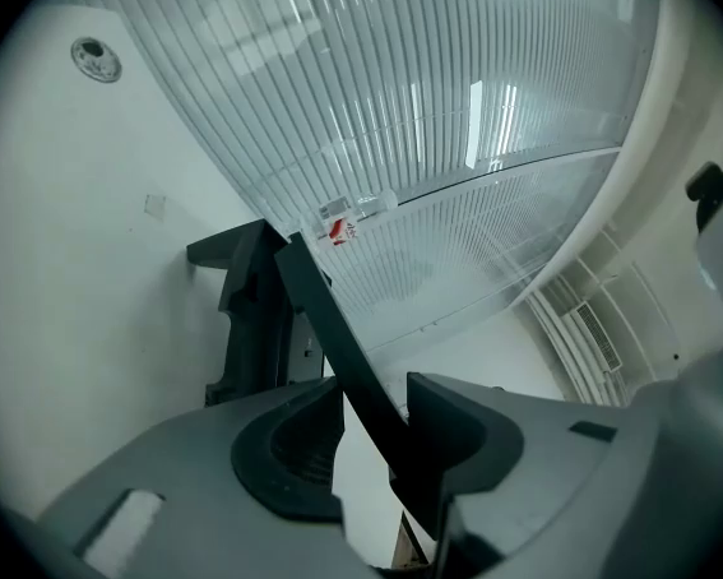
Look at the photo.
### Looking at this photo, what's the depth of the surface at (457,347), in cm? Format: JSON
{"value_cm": 215.8}

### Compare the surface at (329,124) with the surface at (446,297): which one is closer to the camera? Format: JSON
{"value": "surface at (329,124)"}

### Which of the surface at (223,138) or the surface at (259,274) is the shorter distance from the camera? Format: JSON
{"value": "surface at (259,274)"}

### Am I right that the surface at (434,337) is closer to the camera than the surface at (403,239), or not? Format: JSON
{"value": false}

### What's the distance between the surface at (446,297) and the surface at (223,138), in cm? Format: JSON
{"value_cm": 111.6}

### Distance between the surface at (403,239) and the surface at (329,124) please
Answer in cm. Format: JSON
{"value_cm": 37.1}

